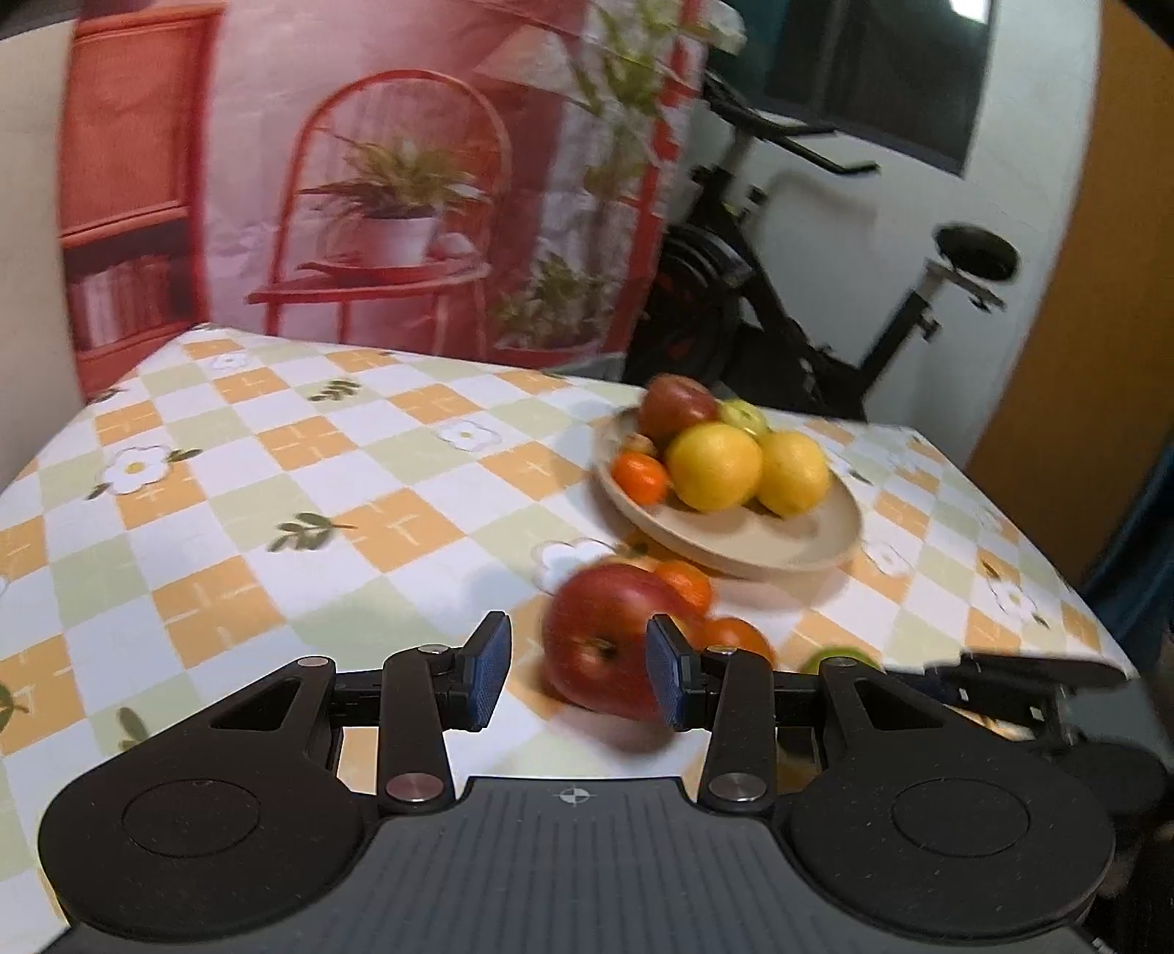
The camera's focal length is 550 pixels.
(1) Would a 6 centimeters gap between the fingers be too small for the orange @ [642, 478]? (Y/N)
Solution: N.
(2) The dark red apple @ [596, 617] is staying where it is; to get the orange @ [642, 478] there, must it go farther from the camera or closer to it?
Solution: Closer.
(3) Which is it for the shallow beige plate @ [748, 541] to reach the dark red apple: farther from the camera, or closer to it?
Solution: Closer.
